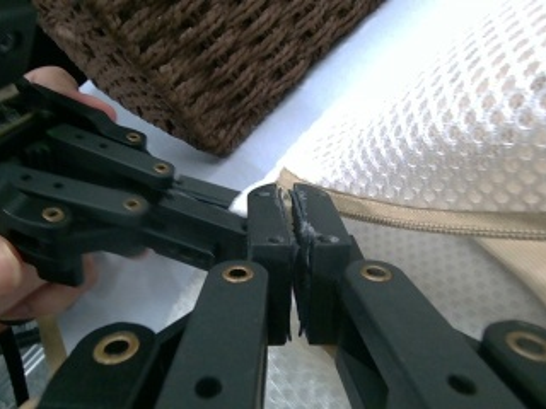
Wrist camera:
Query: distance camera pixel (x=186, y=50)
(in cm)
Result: Close to 17.2 centimeters.
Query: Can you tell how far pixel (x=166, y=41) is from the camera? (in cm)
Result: Estimated at 16.5 centimeters.
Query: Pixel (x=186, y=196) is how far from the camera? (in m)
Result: 0.126 meters or so.
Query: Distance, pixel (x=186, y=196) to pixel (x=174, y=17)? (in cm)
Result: It's about 9.0 centimeters.
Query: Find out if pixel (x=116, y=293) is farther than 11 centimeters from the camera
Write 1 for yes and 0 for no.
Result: 1
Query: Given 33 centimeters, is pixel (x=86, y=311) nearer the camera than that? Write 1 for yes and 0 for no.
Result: 1
